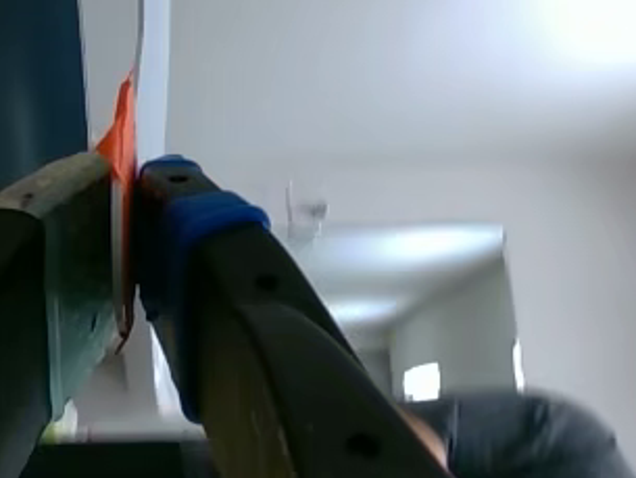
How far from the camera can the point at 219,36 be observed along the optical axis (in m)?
1.842

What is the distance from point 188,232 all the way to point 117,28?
5.841ft

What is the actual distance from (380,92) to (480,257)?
85.6cm

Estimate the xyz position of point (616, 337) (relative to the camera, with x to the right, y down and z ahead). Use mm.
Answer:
(912, 296, 2694)

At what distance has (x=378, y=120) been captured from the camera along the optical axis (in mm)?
2370

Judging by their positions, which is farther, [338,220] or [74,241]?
[338,220]

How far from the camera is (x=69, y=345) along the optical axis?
0.356ft

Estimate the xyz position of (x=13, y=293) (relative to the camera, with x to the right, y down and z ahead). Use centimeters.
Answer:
(-3.4, 0.6, 8.9)

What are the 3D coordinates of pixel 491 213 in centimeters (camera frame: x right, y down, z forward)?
(55.2, -8.7, 274.6)

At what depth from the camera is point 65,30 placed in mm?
583

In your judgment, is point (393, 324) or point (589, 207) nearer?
point (589, 207)

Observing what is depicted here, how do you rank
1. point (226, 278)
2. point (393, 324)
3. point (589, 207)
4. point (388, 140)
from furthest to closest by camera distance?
point (393, 324) > point (589, 207) > point (388, 140) > point (226, 278)

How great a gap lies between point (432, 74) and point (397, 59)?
5.27 inches

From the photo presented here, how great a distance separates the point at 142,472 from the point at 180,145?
1488 mm

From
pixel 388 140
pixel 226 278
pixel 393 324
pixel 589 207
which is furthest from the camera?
pixel 393 324

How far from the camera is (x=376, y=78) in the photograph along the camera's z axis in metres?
2.104

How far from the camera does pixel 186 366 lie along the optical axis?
0.105 m

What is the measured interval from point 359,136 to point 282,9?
0.776 meters

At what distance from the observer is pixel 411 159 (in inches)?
105.94

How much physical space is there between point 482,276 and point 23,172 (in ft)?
7.869

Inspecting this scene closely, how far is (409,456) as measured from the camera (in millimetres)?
68

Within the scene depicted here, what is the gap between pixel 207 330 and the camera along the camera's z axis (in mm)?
97

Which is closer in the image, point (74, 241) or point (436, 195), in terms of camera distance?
point (74, 241)
